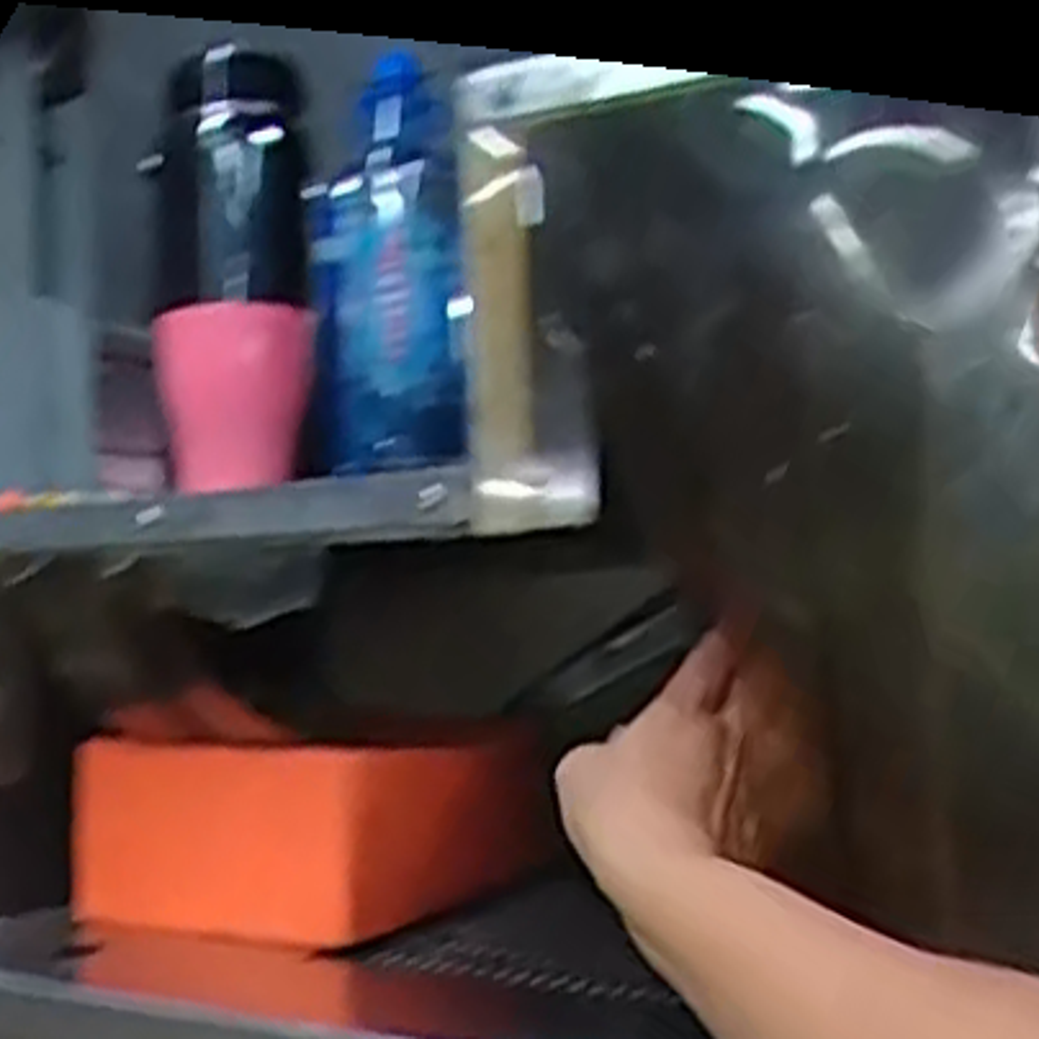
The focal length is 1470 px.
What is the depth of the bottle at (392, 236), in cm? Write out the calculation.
Edges: (387, 53), (387, 469)
Physical size ≈ 27.0 cm
Size in pixels = 469 − 53 = 416 px
Depth = focal length × physical size / size in pixels = 1470 × 27.0 / 416 = 95.4 cm
